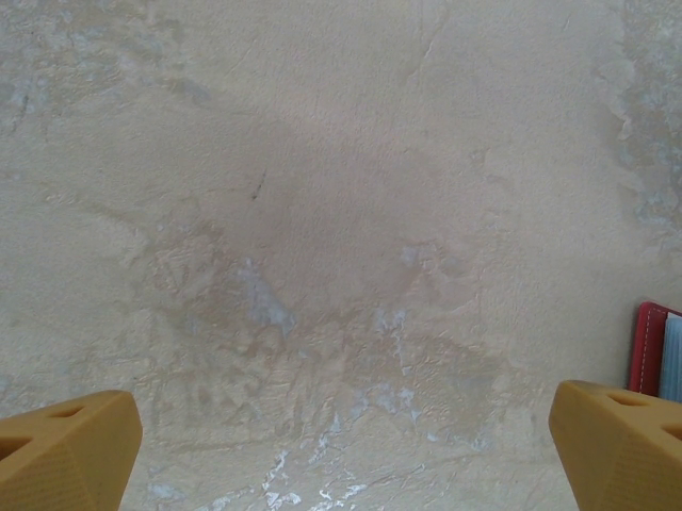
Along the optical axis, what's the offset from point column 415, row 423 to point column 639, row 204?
0.040 m.

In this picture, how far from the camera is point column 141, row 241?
That's 0.169 m.

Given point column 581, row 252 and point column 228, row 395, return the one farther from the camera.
The farther one is point column 581, row 252.

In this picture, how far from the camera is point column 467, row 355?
The camera is 0.183 m from point column 467, row 355.

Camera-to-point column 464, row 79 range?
It's roughly 0.209 m from the lens.

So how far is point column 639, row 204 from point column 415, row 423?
0.163 m or so.

